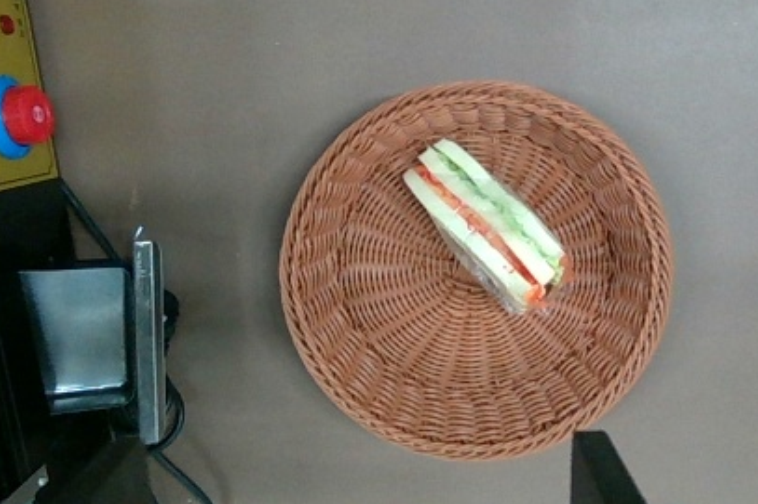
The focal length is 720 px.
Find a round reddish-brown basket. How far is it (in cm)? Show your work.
Position in the image: (364, 304)
Edges: (280, 270), (673, 270)
Size in the image = 673 − 280 = 393 px
Actual size ≈ 29.4 cm
Depth = focal length × actual size ÷ size in the image = 720 × 29.4 ÷ 393 = 53.9 cm
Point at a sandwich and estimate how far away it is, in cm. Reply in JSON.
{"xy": [485, 225], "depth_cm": 49.7}
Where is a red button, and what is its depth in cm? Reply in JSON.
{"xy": [13, 116], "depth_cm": 48.8}
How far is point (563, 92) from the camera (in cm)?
57.5
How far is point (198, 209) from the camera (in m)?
0.586
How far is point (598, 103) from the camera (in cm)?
57.7
